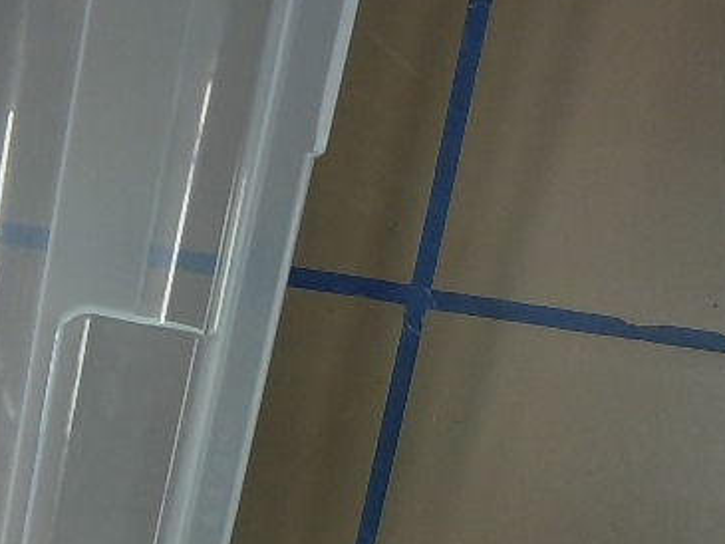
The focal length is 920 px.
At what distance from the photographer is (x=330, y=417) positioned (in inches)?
17.87

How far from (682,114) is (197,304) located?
0.805 feet

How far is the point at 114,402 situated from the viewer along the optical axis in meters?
0.44

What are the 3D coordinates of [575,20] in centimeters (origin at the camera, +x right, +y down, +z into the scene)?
(9.6, -11.4, 42.4)

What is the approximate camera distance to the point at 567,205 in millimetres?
445

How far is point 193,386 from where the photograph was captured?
17.32 inches

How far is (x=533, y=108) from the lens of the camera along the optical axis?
43.1cm

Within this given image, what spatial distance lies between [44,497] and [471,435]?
0.21 meters

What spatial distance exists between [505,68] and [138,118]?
16.7 cm

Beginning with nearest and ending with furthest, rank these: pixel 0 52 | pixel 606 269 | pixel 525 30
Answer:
1. pixel 0 52
2. pixel 525 30
3. pixel 606 269

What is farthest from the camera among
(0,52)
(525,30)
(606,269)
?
(606,269)

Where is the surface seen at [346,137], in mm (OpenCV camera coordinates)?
(-7, -61, 422)

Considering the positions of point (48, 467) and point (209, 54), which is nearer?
point (209, 54)

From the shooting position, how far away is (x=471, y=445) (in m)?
0.47

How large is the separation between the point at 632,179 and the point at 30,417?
0.31 metres

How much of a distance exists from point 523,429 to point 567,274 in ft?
0.27

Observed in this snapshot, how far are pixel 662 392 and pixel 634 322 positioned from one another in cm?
4.2

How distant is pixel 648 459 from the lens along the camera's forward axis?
48.4 cm

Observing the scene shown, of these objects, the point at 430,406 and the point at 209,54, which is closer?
the point at 209,54

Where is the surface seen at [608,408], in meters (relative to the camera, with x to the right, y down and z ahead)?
(0.126, 0.070, 0.473)

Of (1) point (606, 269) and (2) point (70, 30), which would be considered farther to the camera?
(1) point (606, 269)

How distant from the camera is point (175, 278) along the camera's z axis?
1.399 feet

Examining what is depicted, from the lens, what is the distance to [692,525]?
0.50 metres
